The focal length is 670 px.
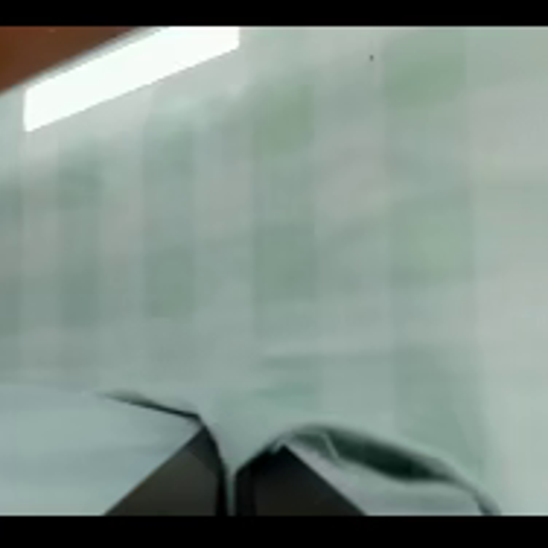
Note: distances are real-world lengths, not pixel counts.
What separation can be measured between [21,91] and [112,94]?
9.7cm

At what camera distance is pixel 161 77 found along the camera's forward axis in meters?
0.41

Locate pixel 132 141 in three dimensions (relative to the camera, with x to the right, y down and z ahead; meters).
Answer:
(-0.090, -0.084, 0.424)

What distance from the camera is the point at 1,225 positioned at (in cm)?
48.7

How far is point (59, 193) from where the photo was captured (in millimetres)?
456

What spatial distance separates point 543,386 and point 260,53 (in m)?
0.23

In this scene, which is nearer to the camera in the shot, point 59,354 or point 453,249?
point 453,249

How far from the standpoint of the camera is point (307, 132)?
35.5 cm

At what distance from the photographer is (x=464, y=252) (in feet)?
0.99

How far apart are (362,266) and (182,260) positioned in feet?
0.38

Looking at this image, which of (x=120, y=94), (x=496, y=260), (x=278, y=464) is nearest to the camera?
(x=278, y=464)

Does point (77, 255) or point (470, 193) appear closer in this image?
point (470, 193)

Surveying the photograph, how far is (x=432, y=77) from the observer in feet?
1.06

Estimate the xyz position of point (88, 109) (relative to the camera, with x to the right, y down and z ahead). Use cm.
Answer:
(-12.5, -11.2, 45.0)

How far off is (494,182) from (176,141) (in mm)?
190

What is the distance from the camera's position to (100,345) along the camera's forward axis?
16.45 inches

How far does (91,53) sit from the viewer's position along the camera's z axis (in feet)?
1.47

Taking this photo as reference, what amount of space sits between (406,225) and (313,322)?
66 millimetres

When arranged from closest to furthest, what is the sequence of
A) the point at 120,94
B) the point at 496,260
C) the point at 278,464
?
1. the point at 278,464
2. the point at 496,260
3. the point at 120,94

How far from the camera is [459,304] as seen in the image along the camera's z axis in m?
0.30

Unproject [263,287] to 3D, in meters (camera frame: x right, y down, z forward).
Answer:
(-0.005, 0.007, 0.356)

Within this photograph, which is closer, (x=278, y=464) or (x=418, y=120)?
(x=278, y=464)

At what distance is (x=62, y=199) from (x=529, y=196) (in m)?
0.30
